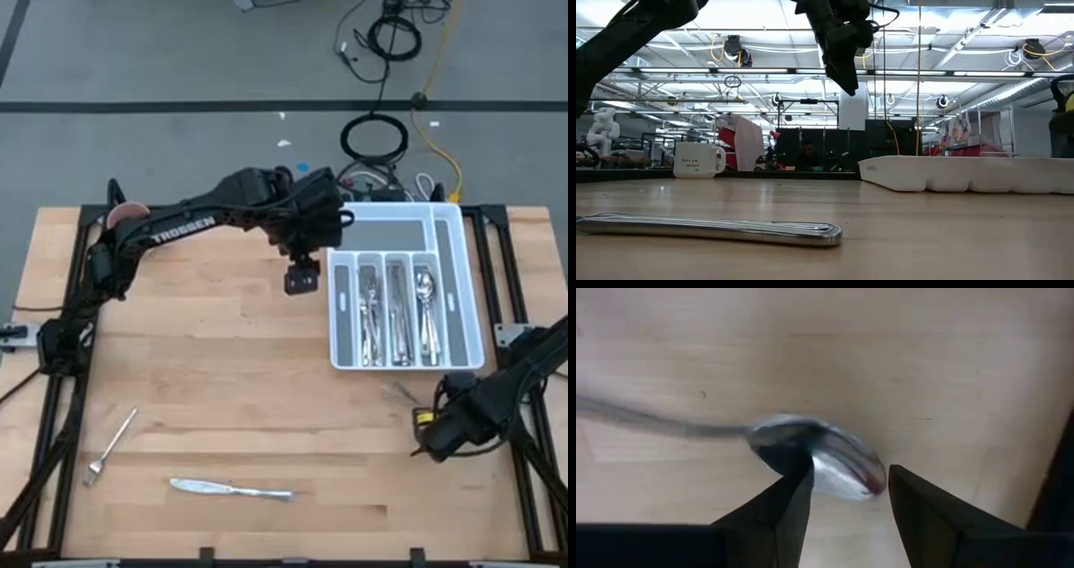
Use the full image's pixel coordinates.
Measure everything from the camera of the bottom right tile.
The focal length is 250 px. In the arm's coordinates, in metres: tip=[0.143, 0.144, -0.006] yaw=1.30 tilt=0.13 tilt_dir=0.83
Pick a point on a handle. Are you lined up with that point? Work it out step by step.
Handle: at (647, 419)
Spot straight below the gripper: (850, 471)
Offset right in the picture ~ -0.080 m
Offset up in the picture ~ 0.024 m
Picture right, in the arm's axes = (cos(yaw), sin(yaw)) = (cos(1.30), sin(1.30)) = (0.267, 0.964)
Picture up, in the arm's axes = (-sin(yaw), cos(yaw)) = (-0.964, 0.267)
Move = offset right * picture right + offset up * picture up = -0.080 * (0.267, 0.964) + 0.024 * (-0.964, 0.267) = (-0.044, -0.071) m
Target = tip + move = (0.143, 0.144) + (-0.044, -0.071) = (0.099, 0.073) m
Length of the move = sqrt((-0.044)**2 + (-0.071)**2) = 0.084 m
Lined up (within 0.02 m)? 0.084 >= 0.02, so no
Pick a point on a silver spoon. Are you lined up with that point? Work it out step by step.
Silver spoon: at (810, 452)
Spot straight below the gripper: (850, 471)
Offset right in the picture ~ -0.017 m
Offset up in the picture ~ 0.011 m
Picture right, in the arm's axes = (cos(yaw), sin(yaw)) = (cos(1.30), sin(1.30)) = (0.267, 0.964)
Picture up, in the arm's axes = (-sin(yaw), cos(yaw)) = (-0.964, 0.267)
Move = offset right * picture right + offset up * picture up = -0.017 * (0.267, 0.964) + 0.011 * (-0.964, 0.267) = (-0.015, -0.013) m
Target = tip + move = (0.143, 0.144) + (-0.015, -0.013) = (0.128, 0.131) m
Length of the move = sqrt((-0.015)**2 + (-0.013)**2) = 0.01985 m
Lined up (within 0.02 m)? 0.01985 < 0.02, so yes
